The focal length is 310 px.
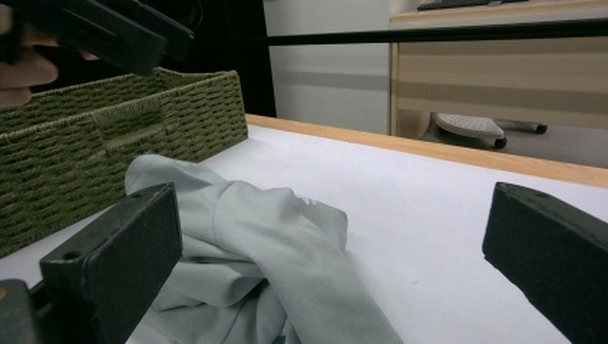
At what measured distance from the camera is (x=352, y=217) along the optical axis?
327 millimetres

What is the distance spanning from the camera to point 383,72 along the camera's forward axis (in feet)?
4.671

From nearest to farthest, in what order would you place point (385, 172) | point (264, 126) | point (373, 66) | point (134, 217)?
point (134, 217) < point (385, 172) < point (264, 126) < point (373, 66)

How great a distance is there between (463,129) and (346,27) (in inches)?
33.92

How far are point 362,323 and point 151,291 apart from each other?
5.32 inches

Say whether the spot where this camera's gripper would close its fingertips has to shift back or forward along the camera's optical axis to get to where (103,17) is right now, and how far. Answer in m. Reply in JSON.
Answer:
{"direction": "forward", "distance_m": 0.056}

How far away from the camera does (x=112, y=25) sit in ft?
0.557

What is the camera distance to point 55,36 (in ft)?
0.611

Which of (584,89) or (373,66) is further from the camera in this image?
(373,66)

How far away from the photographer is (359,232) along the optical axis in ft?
0.992

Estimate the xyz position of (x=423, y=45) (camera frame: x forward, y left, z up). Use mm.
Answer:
(1297, -502, 529)

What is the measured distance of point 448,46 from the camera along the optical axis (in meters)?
1.244

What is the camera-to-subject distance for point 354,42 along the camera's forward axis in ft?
3.779

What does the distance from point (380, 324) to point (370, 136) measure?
0.420 m

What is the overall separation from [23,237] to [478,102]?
143.6 cm

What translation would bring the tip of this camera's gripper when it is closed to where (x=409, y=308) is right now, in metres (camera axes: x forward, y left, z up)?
(0.111, -0.067, -0.092)

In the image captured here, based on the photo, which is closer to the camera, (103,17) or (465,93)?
(103,17)

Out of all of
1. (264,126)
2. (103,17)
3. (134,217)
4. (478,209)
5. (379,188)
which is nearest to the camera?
(134,217)

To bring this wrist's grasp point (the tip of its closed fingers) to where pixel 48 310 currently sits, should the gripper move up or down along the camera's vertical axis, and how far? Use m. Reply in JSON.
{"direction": "down", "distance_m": 0.018}

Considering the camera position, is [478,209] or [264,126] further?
[264,126]

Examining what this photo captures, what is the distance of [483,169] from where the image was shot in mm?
384

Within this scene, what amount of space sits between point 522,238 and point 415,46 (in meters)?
1.415

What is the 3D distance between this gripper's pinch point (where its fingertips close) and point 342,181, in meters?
0.286

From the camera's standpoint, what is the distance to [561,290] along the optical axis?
2.77 inches

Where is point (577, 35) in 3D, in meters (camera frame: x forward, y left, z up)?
(0.766, -0.676, 0.337)

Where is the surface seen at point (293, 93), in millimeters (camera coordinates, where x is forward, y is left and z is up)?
(1740, 57, 434)

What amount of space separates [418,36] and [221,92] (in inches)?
31.29
